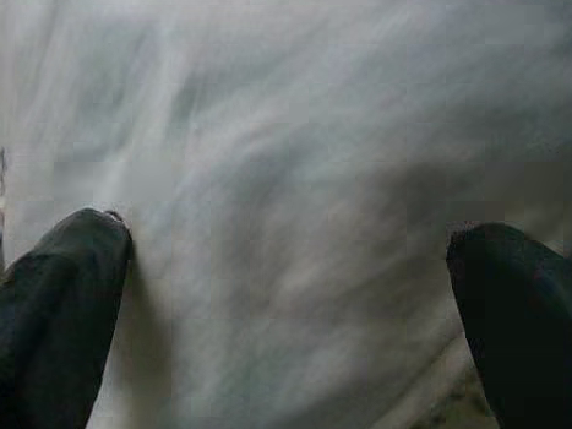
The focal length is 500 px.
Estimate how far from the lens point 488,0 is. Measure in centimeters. 9.4 centimeters
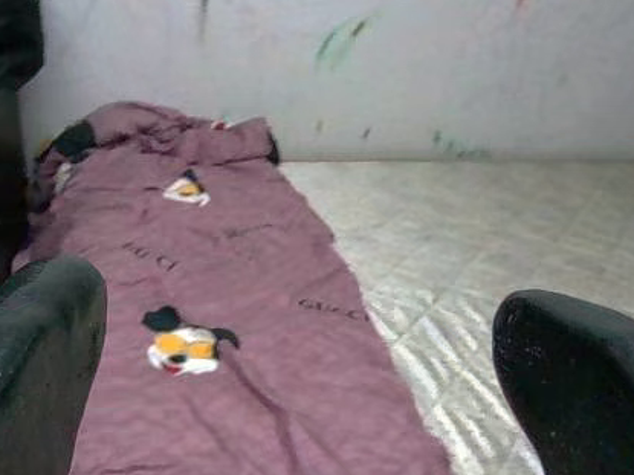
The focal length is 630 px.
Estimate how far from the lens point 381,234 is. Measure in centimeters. 113.4 centimeters
